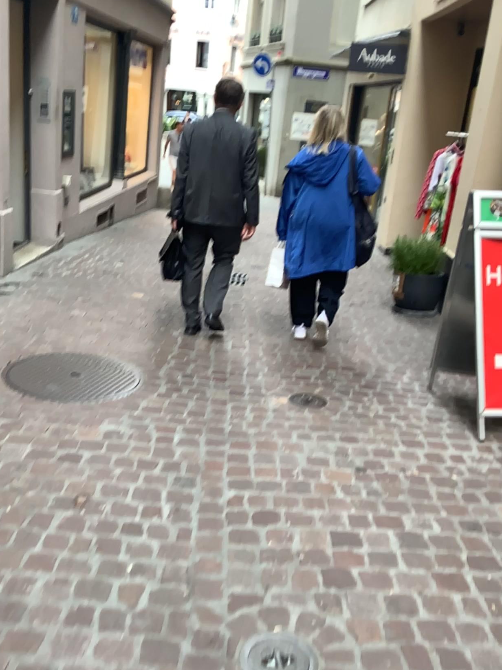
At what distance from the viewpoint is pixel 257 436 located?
2.98 meters

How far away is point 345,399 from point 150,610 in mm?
1869

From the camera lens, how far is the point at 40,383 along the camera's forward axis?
129 inches

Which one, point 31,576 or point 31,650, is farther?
point 31,576

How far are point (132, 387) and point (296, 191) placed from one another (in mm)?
1731

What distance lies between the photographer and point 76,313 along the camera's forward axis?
448 cm

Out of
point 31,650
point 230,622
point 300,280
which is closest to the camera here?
point 31,650

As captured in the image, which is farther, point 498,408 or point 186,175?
point 186,175

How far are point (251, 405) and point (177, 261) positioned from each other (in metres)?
1.33

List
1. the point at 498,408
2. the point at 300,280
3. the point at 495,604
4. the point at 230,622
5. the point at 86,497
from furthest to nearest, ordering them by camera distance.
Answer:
the point at 300,280, the point at 498,408, the point at 86,497, the point at 495,604, the point at 230,622

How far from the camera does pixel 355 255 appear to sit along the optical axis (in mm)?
4247

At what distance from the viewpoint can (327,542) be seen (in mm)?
2215

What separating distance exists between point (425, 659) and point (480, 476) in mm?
1153

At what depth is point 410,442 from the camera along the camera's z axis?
9.93 ft

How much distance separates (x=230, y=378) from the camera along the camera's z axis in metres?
3.67

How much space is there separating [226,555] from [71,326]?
8.16 feet

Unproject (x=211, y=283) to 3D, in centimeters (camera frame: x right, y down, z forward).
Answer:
(-27, -35, 433)

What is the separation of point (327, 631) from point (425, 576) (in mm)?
420

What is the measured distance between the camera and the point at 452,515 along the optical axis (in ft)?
7.97

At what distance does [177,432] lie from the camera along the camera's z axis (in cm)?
294

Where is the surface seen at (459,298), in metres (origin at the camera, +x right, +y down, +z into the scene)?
(1.15, -0.20, 3.55)

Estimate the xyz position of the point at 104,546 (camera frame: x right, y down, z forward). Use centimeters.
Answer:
(-47, 67, 210)
